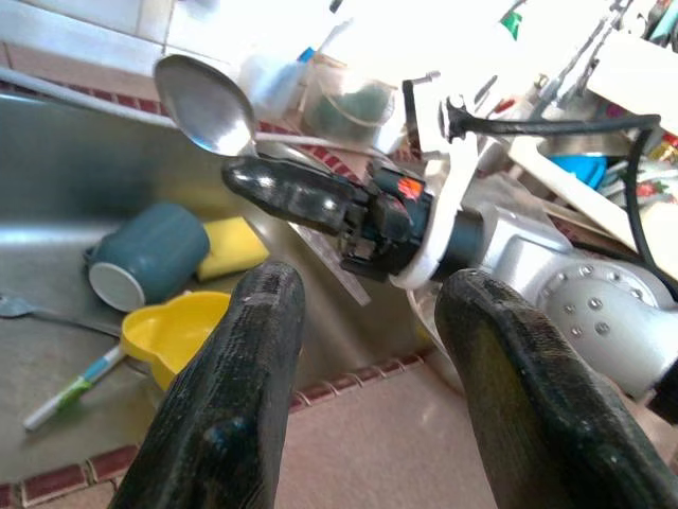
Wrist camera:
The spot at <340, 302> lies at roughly 49.4 centimetres from the camera.
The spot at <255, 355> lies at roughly 6.6 centimetres from the camera.
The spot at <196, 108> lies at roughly 21.6 centimetres from the camera.
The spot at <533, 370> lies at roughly 6.4 centimetres from the camera.
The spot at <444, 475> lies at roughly 21.5 centimetres from the camera.
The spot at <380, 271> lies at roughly 23.5 centimetres from the camera.
